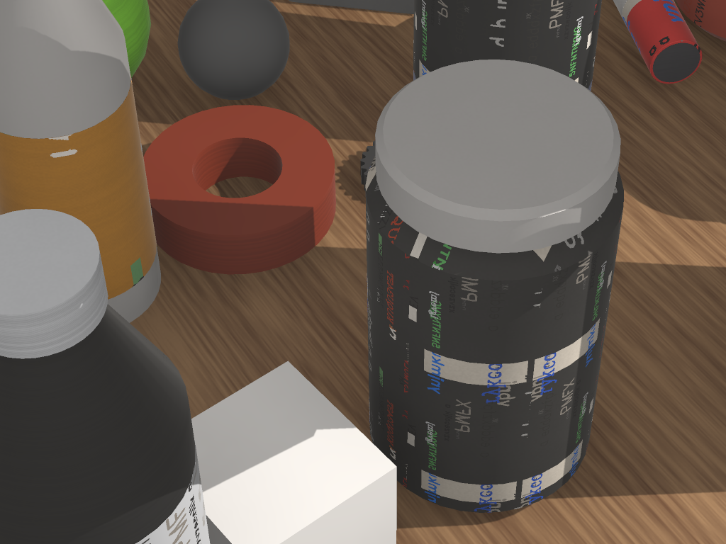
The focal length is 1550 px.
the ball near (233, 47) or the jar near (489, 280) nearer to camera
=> The closer one is the jar.
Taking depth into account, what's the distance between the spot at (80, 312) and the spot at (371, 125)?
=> Roughly 29.7 cm.
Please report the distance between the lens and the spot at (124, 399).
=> I'd say 32.8 cm.
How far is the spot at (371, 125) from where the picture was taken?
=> Maybe 59.4 cm.
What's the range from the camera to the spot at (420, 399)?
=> 43.3 cm.
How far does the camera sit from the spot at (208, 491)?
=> Roughly 41.5 cm from the viewpoint.
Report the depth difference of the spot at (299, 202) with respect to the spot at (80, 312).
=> The spot at (299, 202) sits 22.7 cm further back.
